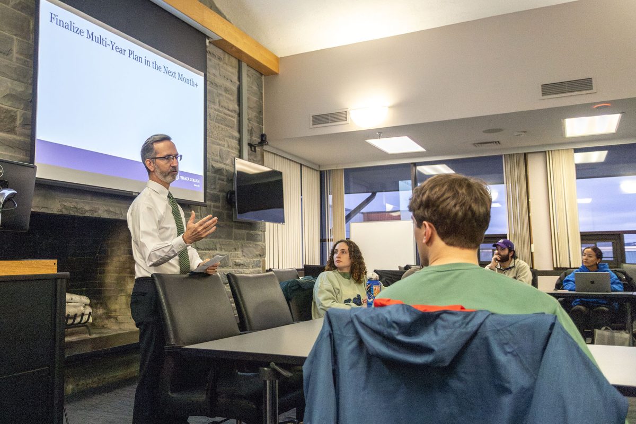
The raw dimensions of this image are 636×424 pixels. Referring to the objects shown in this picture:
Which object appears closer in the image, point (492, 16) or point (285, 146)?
point (492, 16)

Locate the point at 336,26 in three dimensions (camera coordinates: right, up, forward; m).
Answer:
(0.21, 2.05, 5.51)

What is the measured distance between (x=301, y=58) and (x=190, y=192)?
248 centimetres

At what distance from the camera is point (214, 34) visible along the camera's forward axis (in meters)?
4.89

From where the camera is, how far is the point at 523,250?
6.72 metres

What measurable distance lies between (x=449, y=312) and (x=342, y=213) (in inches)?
271

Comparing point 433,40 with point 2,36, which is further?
point 433,40

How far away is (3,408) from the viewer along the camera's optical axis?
5.84 feet

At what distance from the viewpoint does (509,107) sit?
503cm

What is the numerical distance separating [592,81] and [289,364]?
4.48 m

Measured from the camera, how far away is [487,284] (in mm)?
1000

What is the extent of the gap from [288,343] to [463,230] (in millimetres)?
852

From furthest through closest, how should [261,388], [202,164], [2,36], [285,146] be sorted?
[285,146] > [202,164] > [2,36] > [261,388]

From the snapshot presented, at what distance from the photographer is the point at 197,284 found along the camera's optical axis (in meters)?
2.17

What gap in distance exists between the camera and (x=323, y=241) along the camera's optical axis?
776cm

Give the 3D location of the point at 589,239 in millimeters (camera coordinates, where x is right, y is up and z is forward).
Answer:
(3570, -359, 6574)

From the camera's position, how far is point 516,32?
198 inches

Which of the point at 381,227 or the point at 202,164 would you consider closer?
the point at 202,164

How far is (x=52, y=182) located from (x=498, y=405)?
3038mm

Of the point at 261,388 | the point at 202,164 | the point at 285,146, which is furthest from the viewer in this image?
the point at 285,146

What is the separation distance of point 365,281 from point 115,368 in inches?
83.0

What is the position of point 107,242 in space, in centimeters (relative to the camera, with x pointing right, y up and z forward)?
(-170, -25, 404)

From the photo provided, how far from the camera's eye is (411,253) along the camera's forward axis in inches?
276
